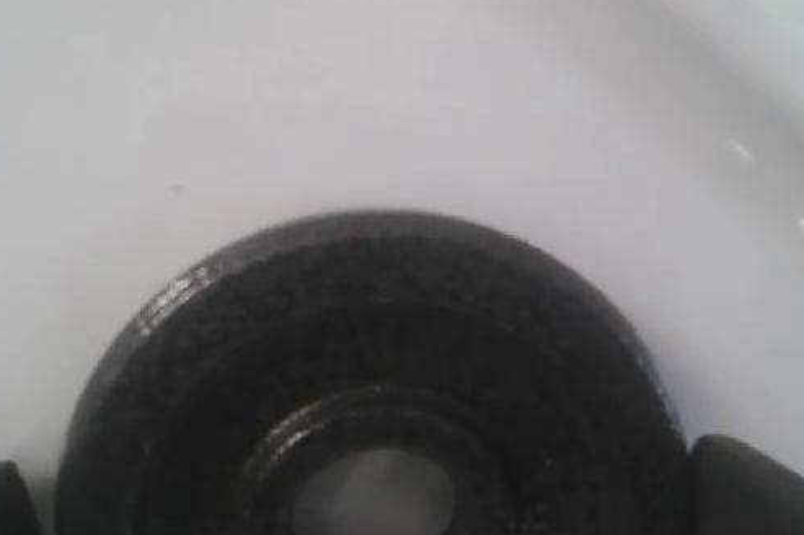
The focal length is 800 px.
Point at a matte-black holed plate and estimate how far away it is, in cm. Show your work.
Pixel: (201, 481)
Endpoints: (56, 494), (682, 494)
Span in the image = 682 - 56 = 626 px
True span ~ 8.1 cm
Depth = focal length * true span / span in the image = 800 * 8.1 / 626 = 10.4 cm
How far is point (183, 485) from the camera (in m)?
0.102
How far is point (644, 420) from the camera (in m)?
0.104
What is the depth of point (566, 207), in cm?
11.4
